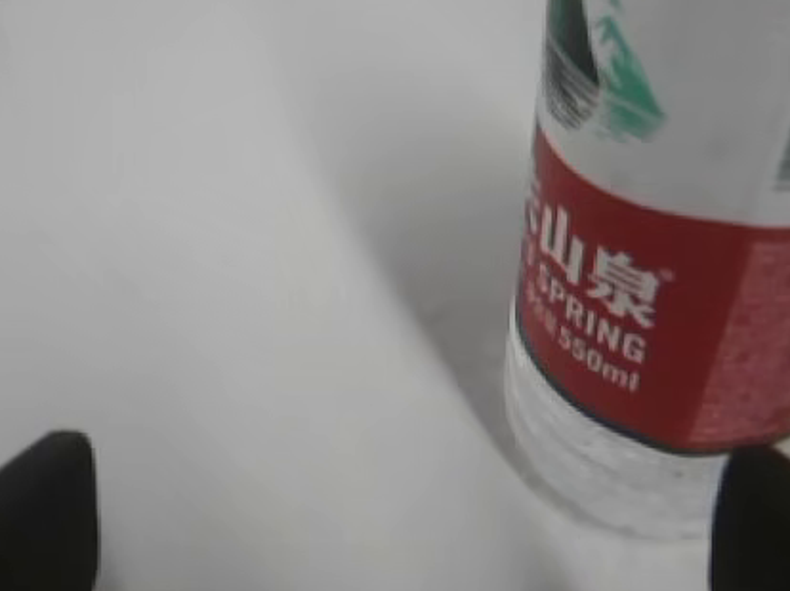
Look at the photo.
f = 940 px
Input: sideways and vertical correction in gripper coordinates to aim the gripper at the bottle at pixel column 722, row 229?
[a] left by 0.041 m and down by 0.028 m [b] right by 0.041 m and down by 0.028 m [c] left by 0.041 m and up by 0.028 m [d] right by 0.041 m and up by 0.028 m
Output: d
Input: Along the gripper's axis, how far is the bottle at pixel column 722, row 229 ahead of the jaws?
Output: 0.016 m
